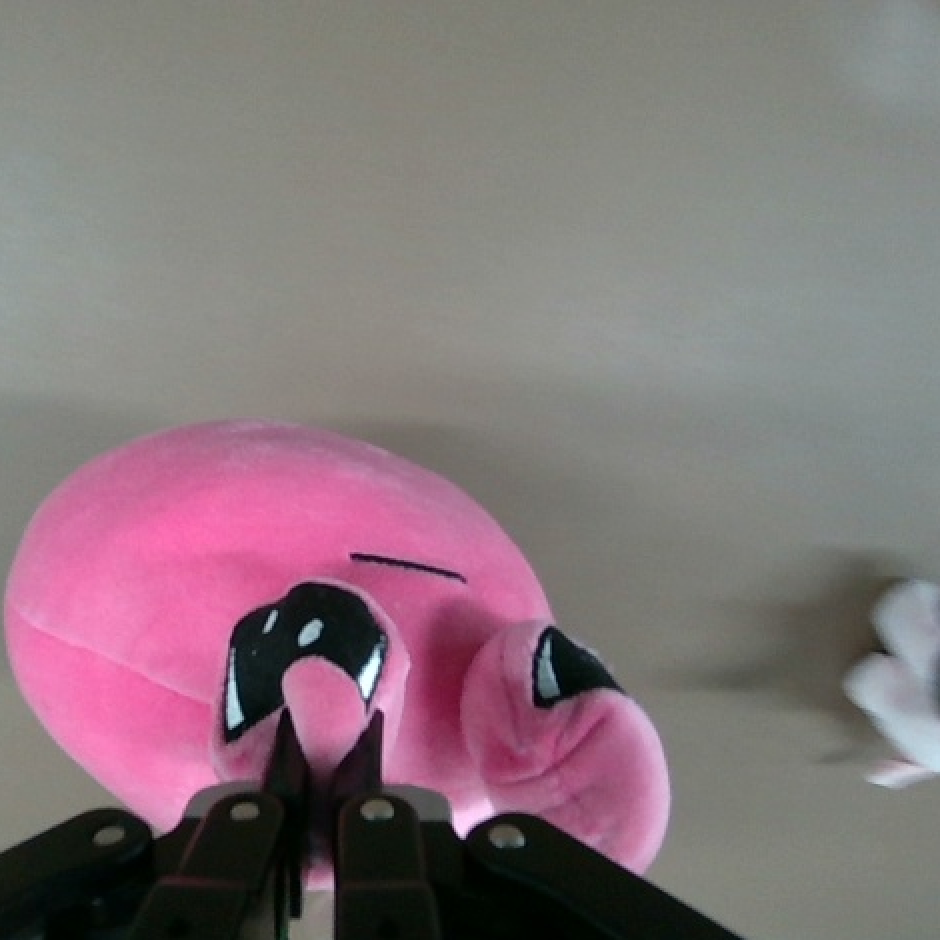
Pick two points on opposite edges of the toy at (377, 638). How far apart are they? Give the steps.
Actual size: about 14.9 cm
Opposite edges: (7, 606), (597, 658)
Size in the image = sqrt((597 - 7)^2 + (658 - 606)^2) = 592 px
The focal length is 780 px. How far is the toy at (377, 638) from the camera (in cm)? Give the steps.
Depth = focal length * actual size / size in the image = 780 * 14.9 / 592 = 19.6 cm
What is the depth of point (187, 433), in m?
0.218
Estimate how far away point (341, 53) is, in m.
0.412
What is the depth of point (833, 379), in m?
0.493
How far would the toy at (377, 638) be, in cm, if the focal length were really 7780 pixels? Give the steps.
Depth = focal length * actual size / size in the image = 7780 * 14.9 / 592 = 195.8 cm
